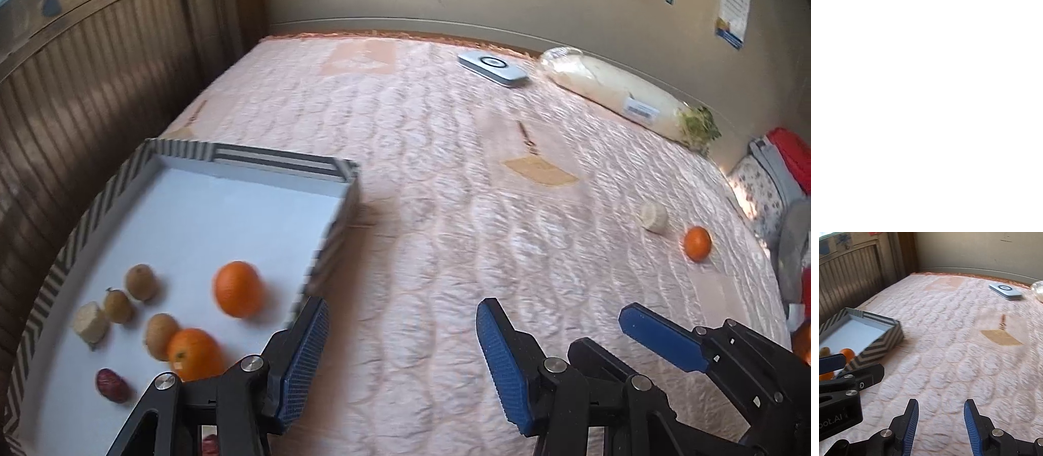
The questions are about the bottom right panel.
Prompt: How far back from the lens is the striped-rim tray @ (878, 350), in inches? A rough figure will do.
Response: ~9 inches

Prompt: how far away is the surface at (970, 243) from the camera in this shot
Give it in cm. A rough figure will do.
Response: ~60 centimeters

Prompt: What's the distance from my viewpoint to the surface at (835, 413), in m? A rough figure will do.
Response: ~0.06 meters

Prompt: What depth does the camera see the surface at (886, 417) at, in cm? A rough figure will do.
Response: ~16 centimeters

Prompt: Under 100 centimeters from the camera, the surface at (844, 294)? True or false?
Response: True

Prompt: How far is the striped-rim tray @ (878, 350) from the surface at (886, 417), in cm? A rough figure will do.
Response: ~10 centimeters

